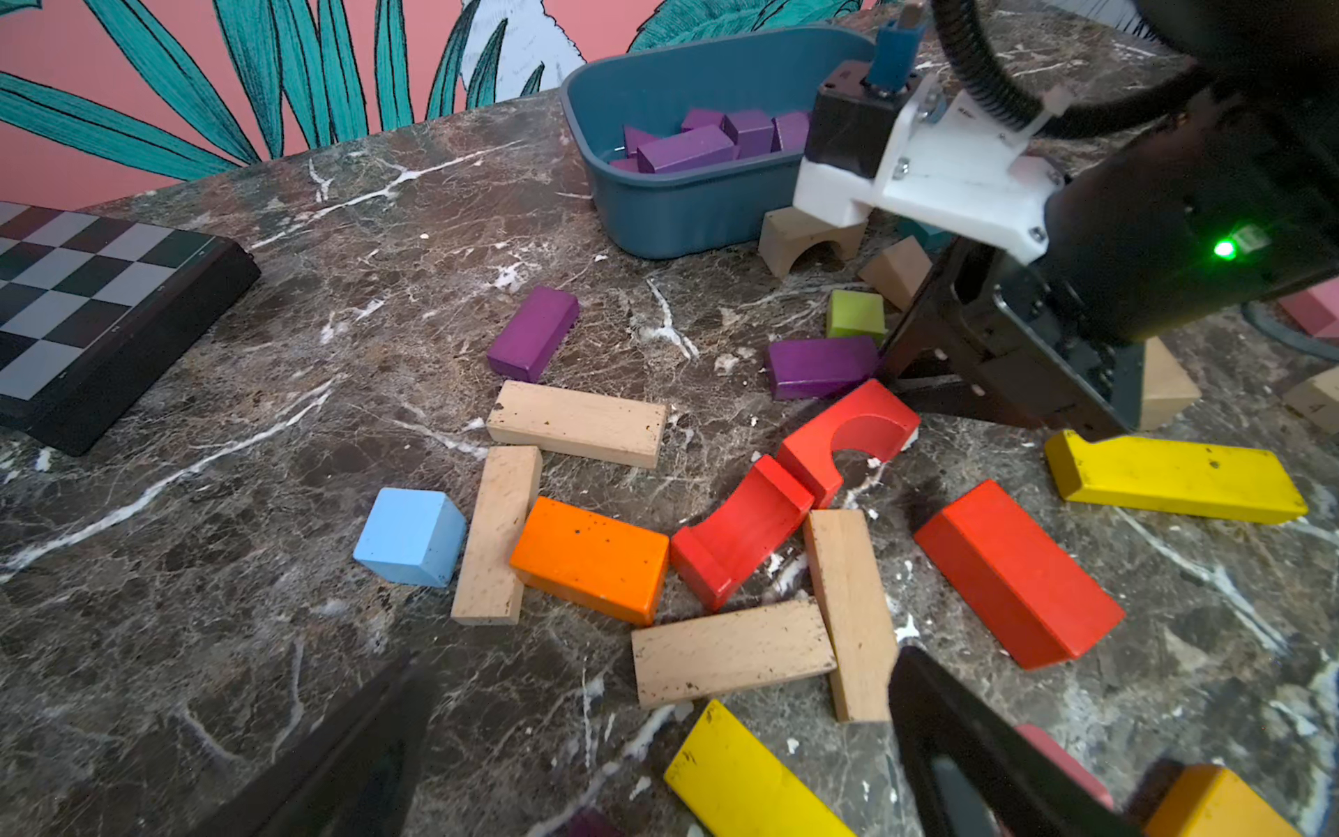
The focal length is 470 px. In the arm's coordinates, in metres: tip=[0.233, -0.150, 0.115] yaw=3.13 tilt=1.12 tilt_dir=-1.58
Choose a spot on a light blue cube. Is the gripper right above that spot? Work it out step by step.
Light blue cube: at (411, 538)
Spot straight below the gripper: (662, 725)
Gap right in the image ≈ -0.101 m
Gap up in the image ≈ 0.058 m
Image right, in the arm's axes = (cos(yaw), sin(yaw)) = (cos(3.13), sin(3.13)) = (-1.000, 0.012)
Image up, in the arm's axes = (-sin(yaw), cos(yaw)) = (-0.012, -1.000)
Move = gap right * image right + gap up * image up = -0.101 * (-1.000, 0.012) + 0.058 * (-0.012, -1.000) = (0.100, -0.059) m
Target = tip + move = (0.233, -0.150) + (0.100, -0.059) = (0.333, -0.209) m
Length of the move = sqrt(0.100^2 + (-0.059)^2) = 0.116 m
Lined up (within 0.02 m)? 0.116 >= 0.02, so no
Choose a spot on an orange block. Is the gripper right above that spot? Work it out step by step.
Orange block: at (583, 556)
Spot straight below the gripper: (662, 725)
Gap right in the image ≈ -0.031 m
Gap up in the image ≈ 0.051 m
Image right, in the arm's axes = (cos(yaw), sin(yaw)) = (cos(3.13), sin(3.13)) = (-1.000, 0.012)
Image up, in the arm's axes = (-sin(yaw), cos(yaw)) = (-0.012, -1.000)
Move = gap right * image right + gap up * image up = -0.031 * (-1.000, 0.012) + 0.051 * (-0.012, -1.000) = (0.030, -0.051) m
Target = tip + move = (0.233, -0.150) + (0.030, -0.051) = (0.263, -0.201) m
Length of the move = sqrt(0.030^2 + (-0.051)^2) = 0.059 m
Lined up (within 0.02 m)? 0.059 >= 0.02, so no
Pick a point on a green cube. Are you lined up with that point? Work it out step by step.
Green cube: at (853, 309)
Spot straight below the gripper: (662, 725)
Gap right in the image ≈ 0.114 m
Gap up in the image ≈ 0.191 m
Image right, in the arm's axes = (cos(yaw), sin(yaw)) = (cos(3.13), sin(3.13)) = (-1.000, 0.012)
Image up, in the arm's axes = (-sin(yaw), cos(yaw)) = (-0.012, -1.000)
Move = gap right * image right + gap up * image up = 0.114 * (-1.000, 0.012) + 0.191 * (-0.012, -1.000) = (-0.116, -0.190) m
Target = tip + move = (0.233, -0.150) + (-0.116, -0.190) = (0.117, -0.340) m
Length of the move = sqrt((-0.116)^2 + (-0.190)^2) = 0.223 m
Lined up (within 0.02 m)? 0.223 >= 0.02, so no
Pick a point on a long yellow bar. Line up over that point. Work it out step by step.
Long yellow bar: at (1188, 478)
Spot straight below the gripper: (662, 725)
Gap right in the image ≈ 0.239 m
Gap up in the image ≈ 0.086 m
Image right, in the arm's axes = (cos(yaw), sin(yaw)) = (cos(3.13), sin(3.13)) = (-1.000, 0.012)
Image up, in the arm's axes = (-sin(yaw), cos(yaw)) = (-0.012, -1.000)
Move = gap right * image right + gap up * image up = 0.239 * (-1.000, 0.012) + 0.086 * (-0.012, -1.000) = (-0.240, -0.083) m
Target = tip + move = (0.233, -0.150) + (-0.240, -0.083) = (-0.007, -0.233) m
Length of the move = sqrt((-0.240)^2 + (-0.083)^2) = 0.254 m
Lined up already (within 0.02 m)? 0.254 >= 0.02, so no
